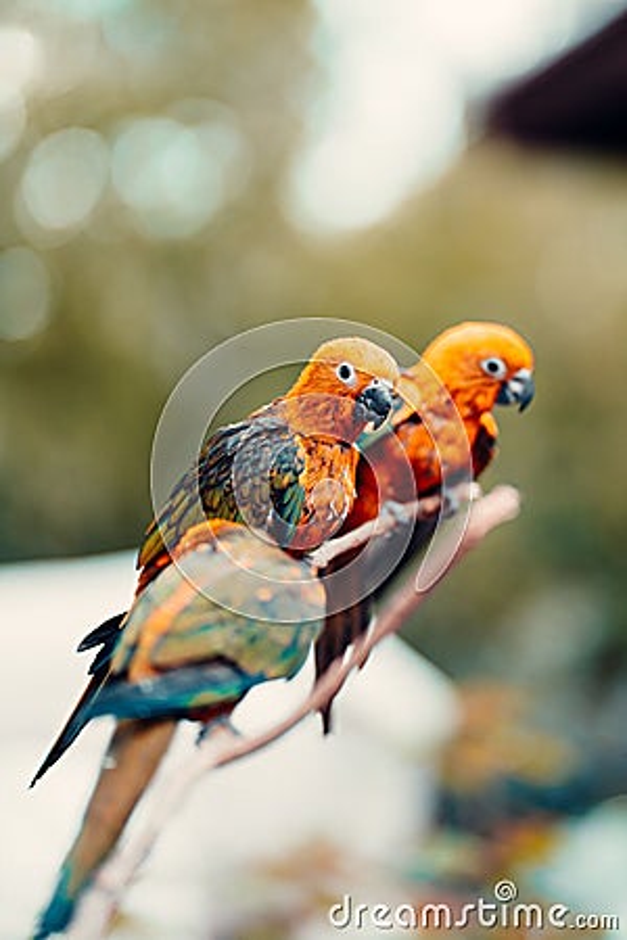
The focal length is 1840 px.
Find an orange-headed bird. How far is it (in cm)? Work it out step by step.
Position in the image: (268, 477)
Opposite edges: (34, 782), (385, 351)
Span in pixels = sqrt((385 - 34)**2 + (782 - 351)**2) = 556 px
True span ~ 25.0 cm
Distance from the camera = focal length * true span / span in pixels = 1840 * 25.0 / 556 = 82.7 cm
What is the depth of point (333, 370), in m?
0.84
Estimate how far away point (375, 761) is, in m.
1.21
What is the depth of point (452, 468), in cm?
87.9
